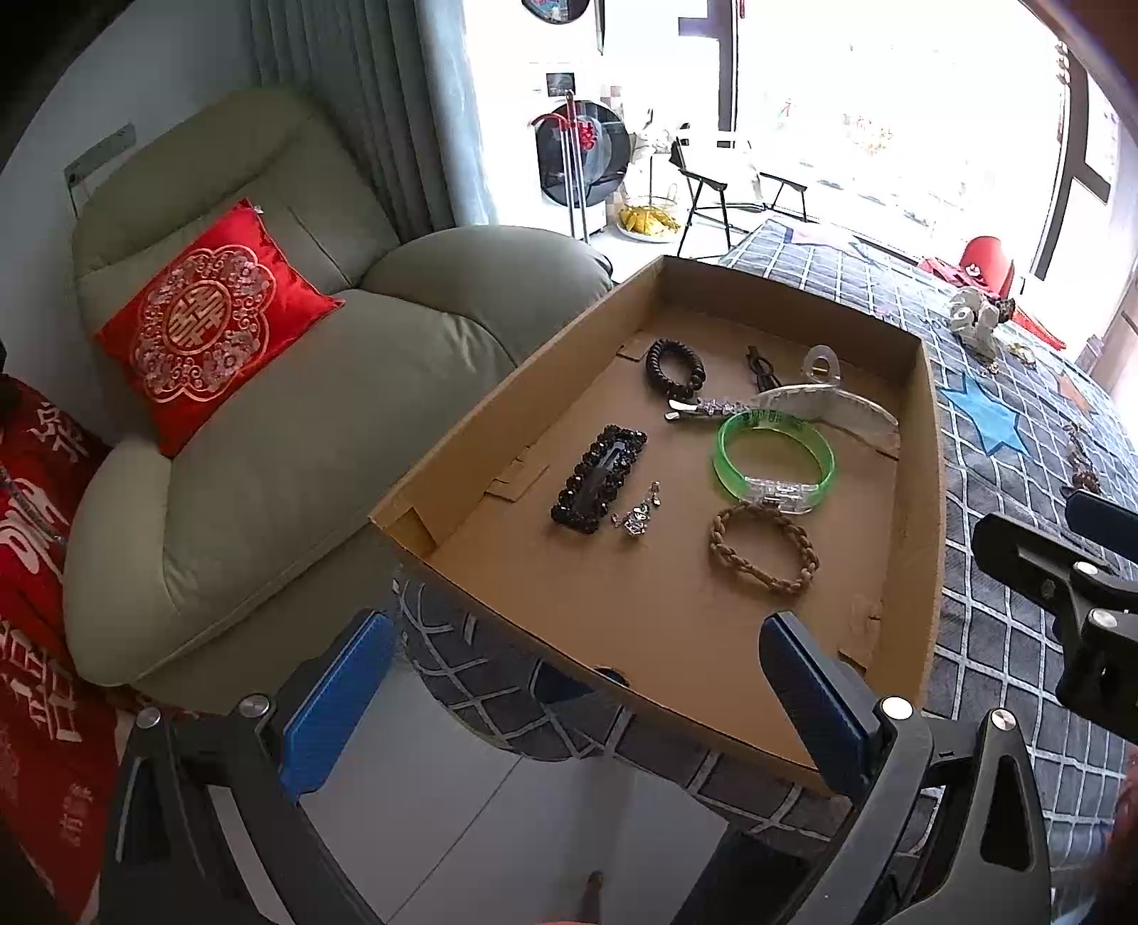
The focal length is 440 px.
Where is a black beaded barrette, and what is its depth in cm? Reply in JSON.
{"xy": [599, 477], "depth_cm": 24.6}
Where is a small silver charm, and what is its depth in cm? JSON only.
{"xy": [638, 515], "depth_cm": 23.0}
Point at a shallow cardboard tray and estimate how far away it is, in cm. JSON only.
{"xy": [917, 498], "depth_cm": 19.2}
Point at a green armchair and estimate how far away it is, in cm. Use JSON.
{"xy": [299, 398], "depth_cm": 48.2}
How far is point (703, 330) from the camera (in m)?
0.35
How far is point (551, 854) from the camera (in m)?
0.51
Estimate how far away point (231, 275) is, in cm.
53.4
